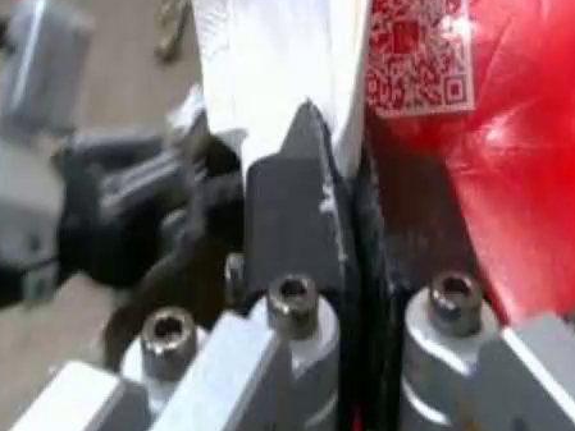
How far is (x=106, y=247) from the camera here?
0.262m

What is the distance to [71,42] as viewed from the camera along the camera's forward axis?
22.5 centimetres

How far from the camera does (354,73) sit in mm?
126

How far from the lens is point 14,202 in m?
0.214

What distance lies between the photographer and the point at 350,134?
127 mm

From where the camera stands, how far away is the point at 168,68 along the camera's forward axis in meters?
1.311

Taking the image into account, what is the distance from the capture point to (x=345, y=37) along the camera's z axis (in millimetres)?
131

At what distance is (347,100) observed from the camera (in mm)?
127

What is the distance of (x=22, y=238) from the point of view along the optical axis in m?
0.223
